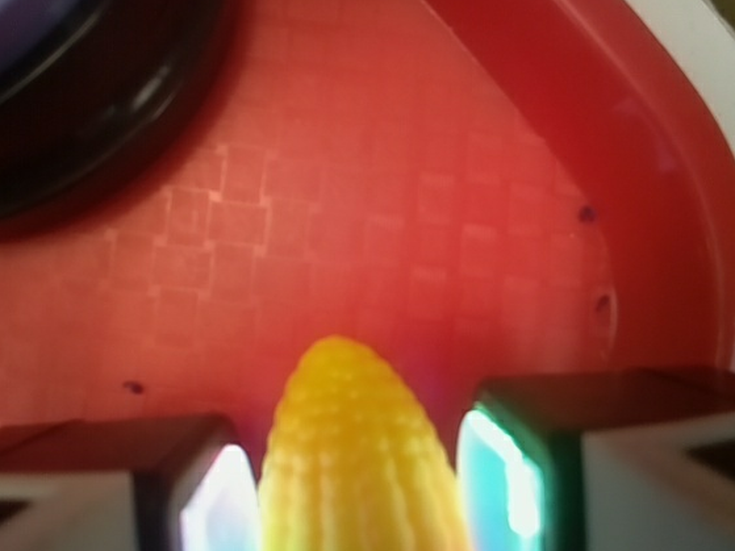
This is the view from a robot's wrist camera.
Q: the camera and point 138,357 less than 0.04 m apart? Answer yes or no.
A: No.
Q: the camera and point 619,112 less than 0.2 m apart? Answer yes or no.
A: Yes.
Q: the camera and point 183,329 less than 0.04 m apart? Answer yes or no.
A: No.
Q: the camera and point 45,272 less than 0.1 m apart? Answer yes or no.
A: Yes.
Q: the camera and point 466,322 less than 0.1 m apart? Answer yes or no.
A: Yes.
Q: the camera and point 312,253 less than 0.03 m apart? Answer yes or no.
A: No.
